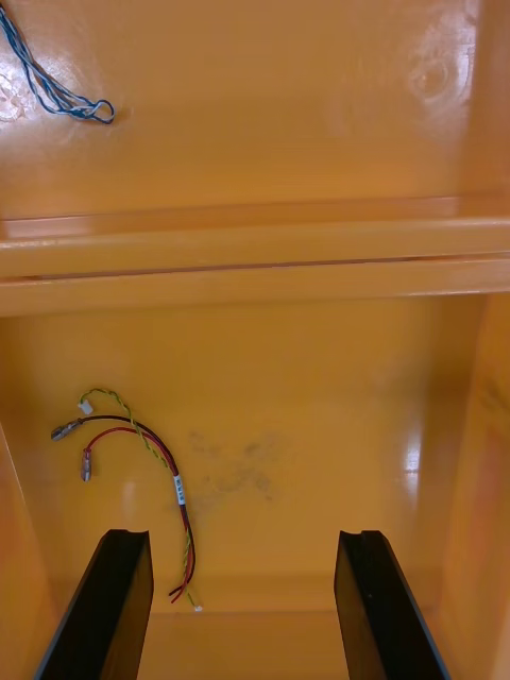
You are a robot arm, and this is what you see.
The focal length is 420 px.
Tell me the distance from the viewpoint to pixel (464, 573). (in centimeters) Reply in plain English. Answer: Pixel (464, 573) is at a depth of 27.8cm.
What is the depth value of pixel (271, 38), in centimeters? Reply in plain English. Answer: Pixel (271, 38) sits 19.2cm from the camera.
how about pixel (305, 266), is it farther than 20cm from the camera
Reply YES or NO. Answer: NO
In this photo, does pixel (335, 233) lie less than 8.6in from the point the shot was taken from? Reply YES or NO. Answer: YES
